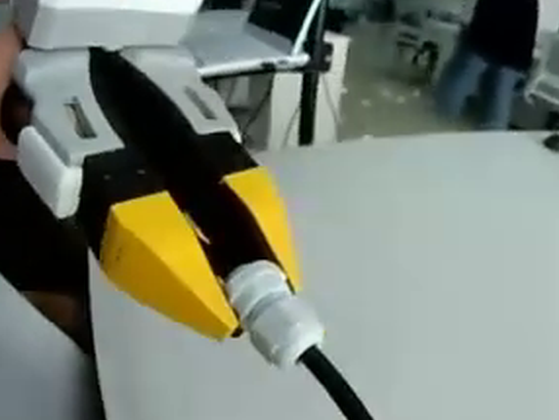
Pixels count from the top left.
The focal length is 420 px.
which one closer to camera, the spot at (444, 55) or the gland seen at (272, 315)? the gland seen at (272, 315)
